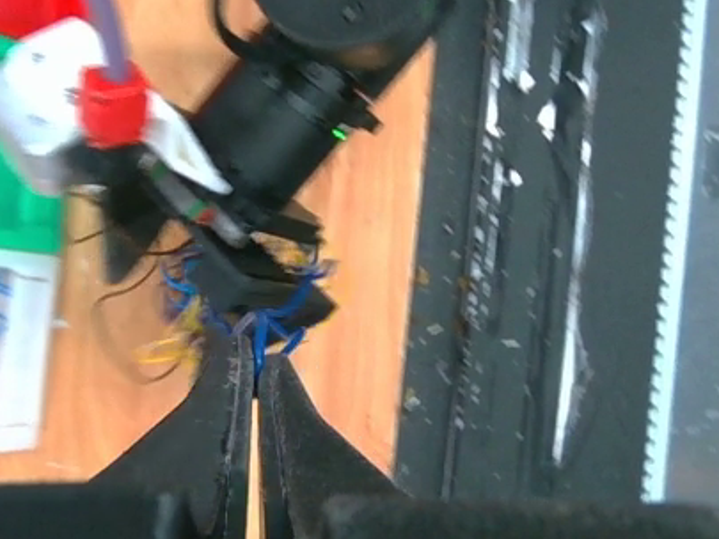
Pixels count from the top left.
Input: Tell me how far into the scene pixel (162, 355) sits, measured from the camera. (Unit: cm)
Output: 48.7
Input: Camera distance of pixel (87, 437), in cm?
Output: 48.2
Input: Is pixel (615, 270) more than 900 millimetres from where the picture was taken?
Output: no
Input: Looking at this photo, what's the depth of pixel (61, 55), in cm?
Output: 23.0
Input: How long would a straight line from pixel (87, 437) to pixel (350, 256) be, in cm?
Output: 20.8
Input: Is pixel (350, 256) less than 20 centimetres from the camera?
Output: no
